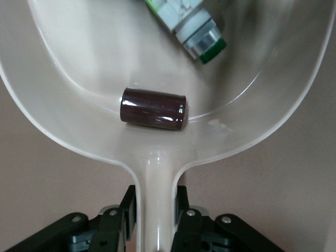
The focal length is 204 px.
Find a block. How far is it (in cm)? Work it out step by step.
Location: (153, 108)
Edges: (120, 104), (185, 114)
Span in the image = sqrt((185 - 120)^2 + (114 - 104)^2) = 66 px
Real span ≈ 5.2 cm
Distance = focal length * real span / span in the image = 204 * 5.2 / 66 = 16.1 cm
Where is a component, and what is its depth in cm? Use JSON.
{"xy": [191, 26], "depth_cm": 15.5}
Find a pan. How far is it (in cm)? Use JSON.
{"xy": [78, 62], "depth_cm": 17.1}
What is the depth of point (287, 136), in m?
0.20
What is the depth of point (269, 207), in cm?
22.3
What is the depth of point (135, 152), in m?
0.15
